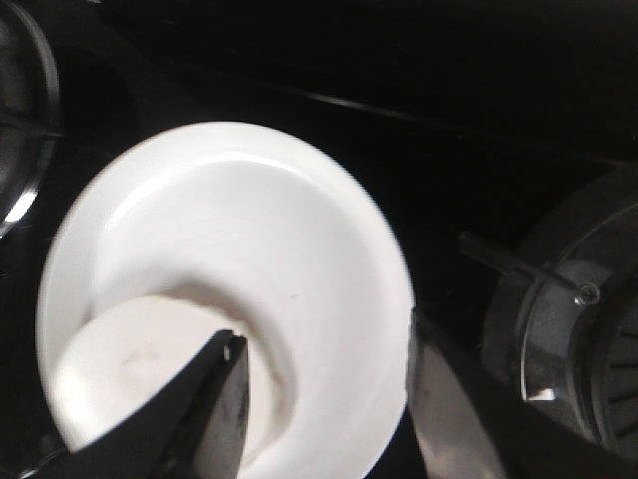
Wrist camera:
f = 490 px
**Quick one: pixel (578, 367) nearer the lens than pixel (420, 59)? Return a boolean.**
true

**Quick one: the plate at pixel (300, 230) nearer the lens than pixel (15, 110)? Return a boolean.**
true

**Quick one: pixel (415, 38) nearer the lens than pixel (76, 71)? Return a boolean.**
true

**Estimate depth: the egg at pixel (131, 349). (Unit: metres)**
approximately 0.250 meters

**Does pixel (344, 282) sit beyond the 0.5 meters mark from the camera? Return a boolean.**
false

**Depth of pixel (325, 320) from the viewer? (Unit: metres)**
approximately 0.225 meters

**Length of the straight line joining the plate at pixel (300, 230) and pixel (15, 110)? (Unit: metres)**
approximately 0.181 meters

